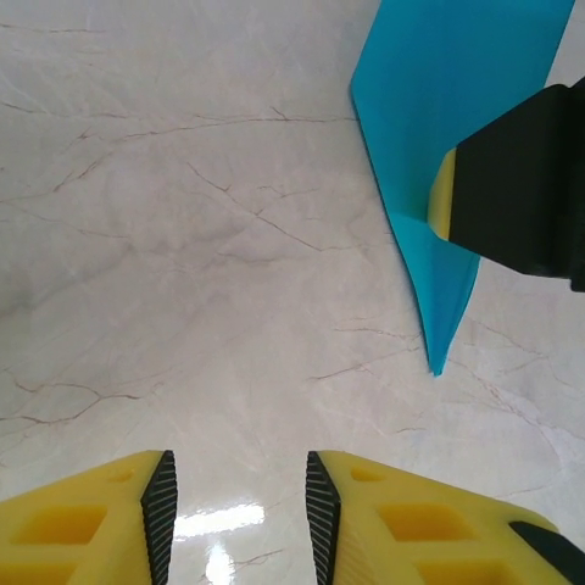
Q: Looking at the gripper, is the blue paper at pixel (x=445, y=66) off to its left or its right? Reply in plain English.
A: The lateral correction needed for the blue paper is to the right.
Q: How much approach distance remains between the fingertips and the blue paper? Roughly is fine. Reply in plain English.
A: Along the tool axis, the blue paper sits beyond the tool tip by 162 mm.
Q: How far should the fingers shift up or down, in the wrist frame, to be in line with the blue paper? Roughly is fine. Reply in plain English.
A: The up/down move of the end effector in its own frame that lines it up with the blue paper is 71 mm up.
